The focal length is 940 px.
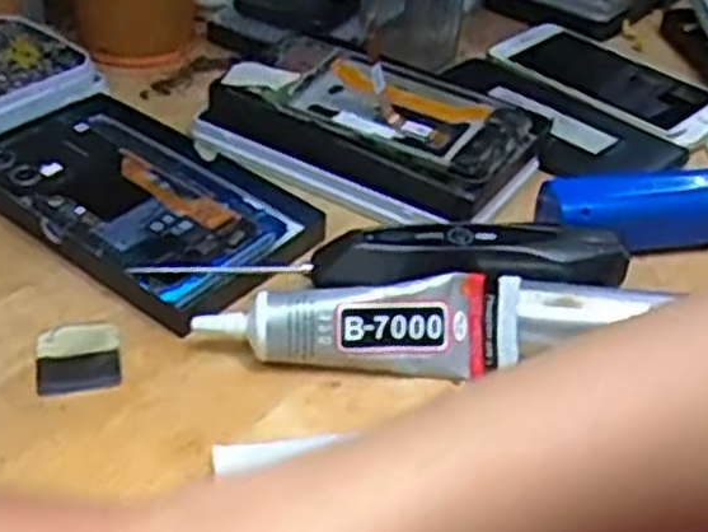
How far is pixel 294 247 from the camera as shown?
1.587 feet

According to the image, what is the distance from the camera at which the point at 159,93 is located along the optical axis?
23.53 inches

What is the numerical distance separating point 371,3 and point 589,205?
9.24 inches

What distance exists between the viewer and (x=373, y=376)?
1.340 ft

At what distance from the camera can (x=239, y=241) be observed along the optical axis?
18.02 inches

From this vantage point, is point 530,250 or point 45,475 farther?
point 530,250

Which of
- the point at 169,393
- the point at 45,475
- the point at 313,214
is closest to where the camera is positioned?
the point at 45,475

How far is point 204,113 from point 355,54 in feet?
0.317

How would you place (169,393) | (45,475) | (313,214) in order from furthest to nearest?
(313,214)
(169,393)
(45,475)

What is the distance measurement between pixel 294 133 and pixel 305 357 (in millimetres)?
160

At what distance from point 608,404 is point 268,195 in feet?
0.912

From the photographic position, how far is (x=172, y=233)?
1.507 feet

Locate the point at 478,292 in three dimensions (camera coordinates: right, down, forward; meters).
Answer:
(0.053, 0.011, 0.405)

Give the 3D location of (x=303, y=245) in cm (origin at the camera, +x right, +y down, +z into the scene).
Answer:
(-2.6, -1.1, 48.4)

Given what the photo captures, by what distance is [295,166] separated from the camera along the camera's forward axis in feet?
1.701

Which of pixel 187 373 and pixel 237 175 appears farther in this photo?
pixel 237 175

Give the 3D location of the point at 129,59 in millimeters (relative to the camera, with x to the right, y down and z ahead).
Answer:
(-147, -135, 615)

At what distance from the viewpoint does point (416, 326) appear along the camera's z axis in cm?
40.5

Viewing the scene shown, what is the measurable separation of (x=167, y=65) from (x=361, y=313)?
30.3 cm

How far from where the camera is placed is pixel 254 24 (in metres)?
0.631

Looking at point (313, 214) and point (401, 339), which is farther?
point (313, 214)

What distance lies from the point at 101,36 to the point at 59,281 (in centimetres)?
22.8

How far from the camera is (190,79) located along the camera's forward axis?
619mm
